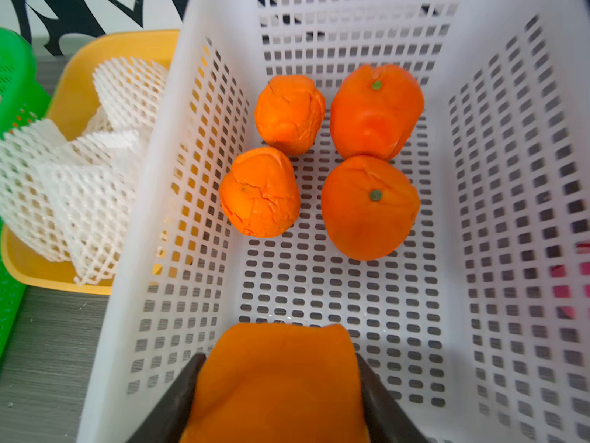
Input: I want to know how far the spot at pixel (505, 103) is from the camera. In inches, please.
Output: 7.6 inches
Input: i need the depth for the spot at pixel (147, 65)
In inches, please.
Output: 8.4 inches
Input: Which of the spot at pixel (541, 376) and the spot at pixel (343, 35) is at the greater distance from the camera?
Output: the spot at pixel (343, 35)
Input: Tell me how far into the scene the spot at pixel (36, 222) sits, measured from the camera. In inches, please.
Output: 7.1 inches
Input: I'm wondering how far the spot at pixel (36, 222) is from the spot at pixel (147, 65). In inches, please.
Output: 6.0 inches
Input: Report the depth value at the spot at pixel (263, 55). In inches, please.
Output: 9.7 inches
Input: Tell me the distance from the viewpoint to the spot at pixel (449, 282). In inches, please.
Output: 8.6 inches
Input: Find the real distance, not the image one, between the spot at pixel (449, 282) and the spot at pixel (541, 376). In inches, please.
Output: 2.9 inches
